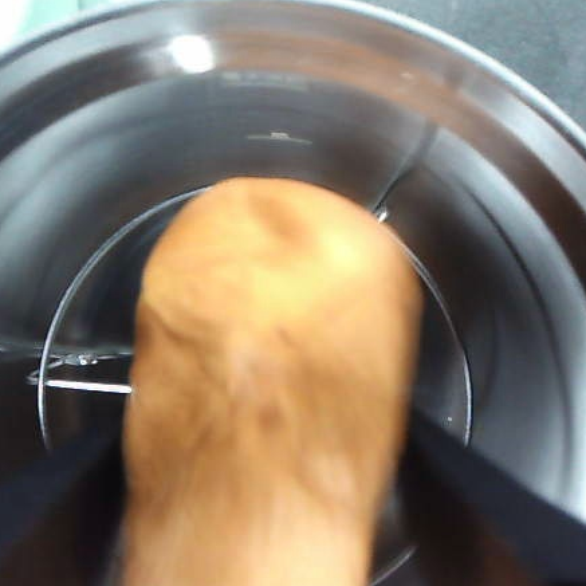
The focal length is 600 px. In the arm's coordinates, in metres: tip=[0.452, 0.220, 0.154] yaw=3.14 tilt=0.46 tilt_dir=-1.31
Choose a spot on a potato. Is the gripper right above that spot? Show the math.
Potato: pixel (268, 385)
Where the gripper would land: (263, 420)
Gap right in the image ≈ 0.004 m
Gap up in the image ≈ 0.011 m
Image right, in the arm's axes = (cos(yaw), sin(yaw)) = (cos(3.14), sin(3.14)) = (-1.000, 0.002)
Image up, in the arm's axes = (-sin(yaw), cos(yaw)) = (-0.002, -1.000)
Move = gap right × image right + gap up × image up = 0.004 × (-1.000, 0.002) + 0.011 × (-0.002, -1.000) = (-0.004, -0.011) m
Goal = tip + move = (0.452, 0.220) + (-0.004, -0.011) = (0.448, 0.209) m
Distance to move = √((-0.004)² + (-0.011)²) = 0.012 m
Lined up (within 0.02 m)? 0.012 < 0.02, so yes
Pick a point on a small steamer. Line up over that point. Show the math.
Small steamer: pixel (570, 293)
Where the gripper would land: (263, 420)
Gap right in the image ≈ 0.055 m
Gap up in the image ≈ 0.026 m
Image right, in the arm's axes = (cos(yaw), sin(yaw)) = (cos(3.14), sin(3.14)) = (-1.000, 0.002)
Image up, in the arm's axes = (-sin(yaw), cos(yaw)) = (-0.002, -1.000)
Move = gap right × image right + gap up × image up = 0.055 × (-1.000, 0.002) + 0.026 × (-0.002, -1.000) = (-0.055, -0.026) m
Goal = tip + move = (0.452, 0.220) + (-0.055, -0.026) = (0.397, 0.194) m
Distance to move = √((-0.055)² + (-0.026)²) = 0.061 m
Lined up before the move (within 0.02 m)? 0.061 ≥ 0.02, so no
